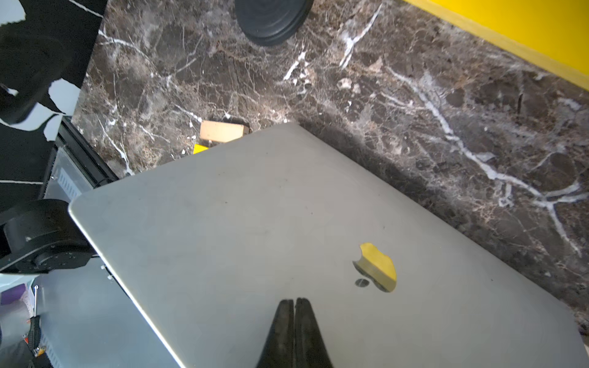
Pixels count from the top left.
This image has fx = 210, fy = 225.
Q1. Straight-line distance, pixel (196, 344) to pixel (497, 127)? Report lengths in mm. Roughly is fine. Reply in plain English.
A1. It's about 279 millimetres.

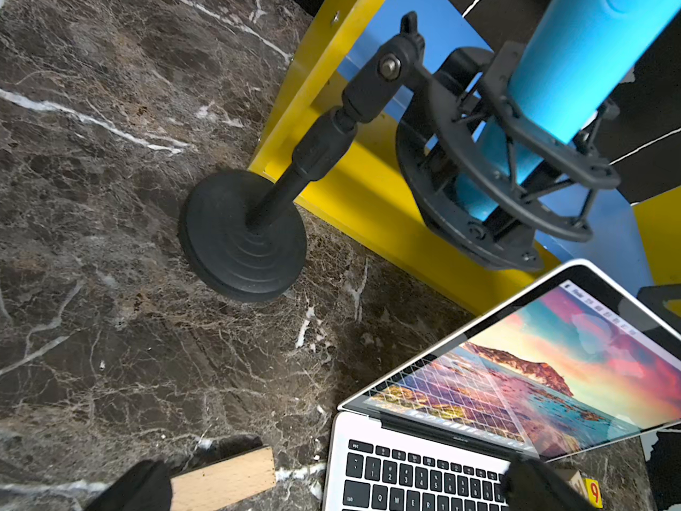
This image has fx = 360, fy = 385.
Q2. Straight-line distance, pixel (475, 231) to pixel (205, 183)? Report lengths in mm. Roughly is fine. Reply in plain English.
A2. It's about 218 millimetres.

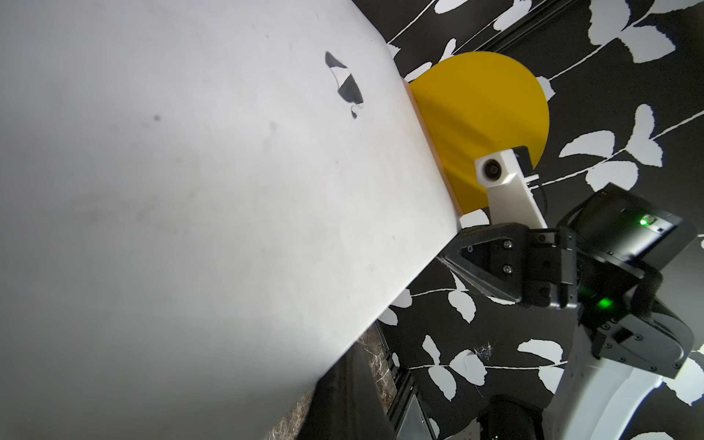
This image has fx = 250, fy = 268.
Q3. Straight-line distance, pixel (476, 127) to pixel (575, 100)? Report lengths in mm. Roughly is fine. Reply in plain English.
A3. It's about 412 millimetres.

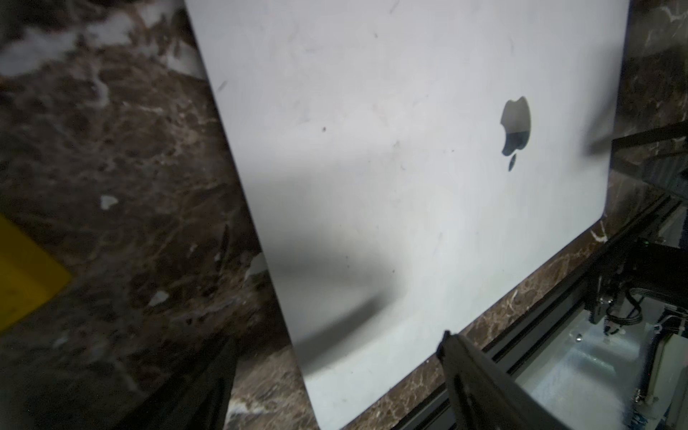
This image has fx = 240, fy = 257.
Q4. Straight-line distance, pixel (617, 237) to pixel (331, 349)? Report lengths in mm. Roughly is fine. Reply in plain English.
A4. It's about 389 millimetres.

